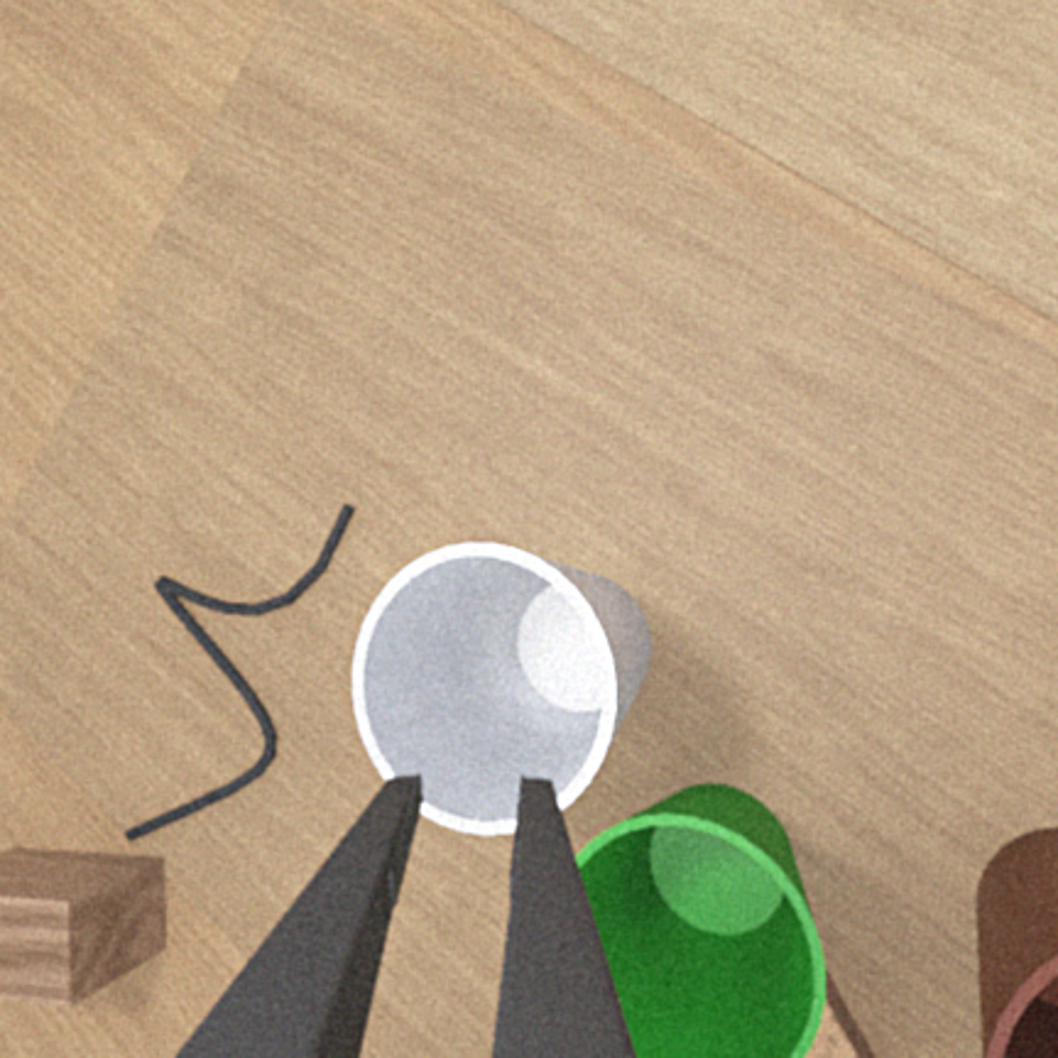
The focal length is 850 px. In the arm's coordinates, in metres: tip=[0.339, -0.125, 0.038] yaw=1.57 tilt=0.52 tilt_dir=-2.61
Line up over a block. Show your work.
Block: pixel (37, 924)
Going straight down, the gripper lands at: (616, 689)
Gap right in the picture ≈ -0.256 m
Gap up in the picture ≈ -0.115 m
Picture right, in the arm's axes = (cos(yaw), sin(yaw)) = (cos(1.57), sin(1.57)) = (0.001, 1.000)
Picture up, in the arm's axes = (-sin(yaw), cos(yaw)) = (-1.000, 0.001)
Move = gap right × picture right + gap up × picture up = -0.256 × (0.001, 1.000) + (-0.115) × (-1.000, 0.001) = (0.115, -0.256) m
Target = tip + move = (0.339, -0.125) + (0.115, -0.256) = (0.454, -0.381) m
Distance to move = √(0.115² + (-0.256)²) = 0.281 m
Lined up already (within 0.02 m)? 0.281 ≥ 0.02, so no
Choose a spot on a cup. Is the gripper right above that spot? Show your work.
Cup: pixel (495, 679)
Going straight down, the gripper lands at: (616, 689)
Gap right in the picture ≈ -0.061 m
Gap up in the picture ≈ -0.008 m
Picture right, in the arm's axes = (cos(yaw), sin(yaw)) = (cos(1.57), sin(1.57)) = (0.001, 1.000)
Picture up, in the arm's axes = (-sin(yaw), cos(yaw)) = (-1.000, 0.001)
Move = gap right × picture right + gap up × picture up = -0.061 × (0.001, 1.000) + (-0.008) × (-1.000, 0.001) = (0.008, -0.061) m
Target = tip + move = (0.339, -0.125) + (0.008, -0.061) = (0.347, -0.186) m
Distance to move = √(0.008² + (-0.061)²) = 0.062 m
Lined up (within 0.02 m)? 0.062 ≥ 0.02, so no
